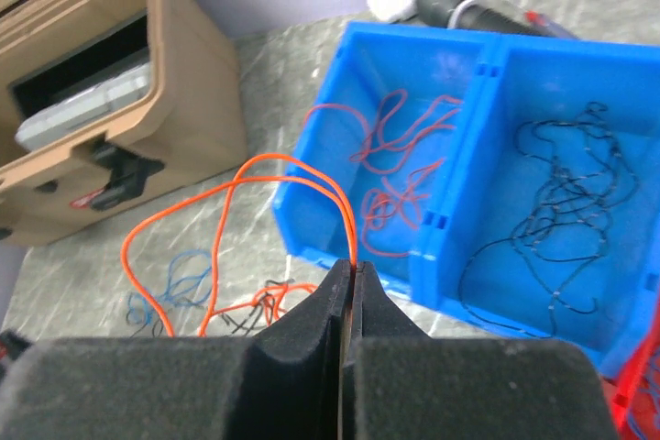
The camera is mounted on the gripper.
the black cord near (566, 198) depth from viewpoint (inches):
15.0
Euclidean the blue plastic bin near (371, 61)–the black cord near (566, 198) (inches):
9.6
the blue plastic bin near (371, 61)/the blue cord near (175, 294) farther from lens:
blue cord
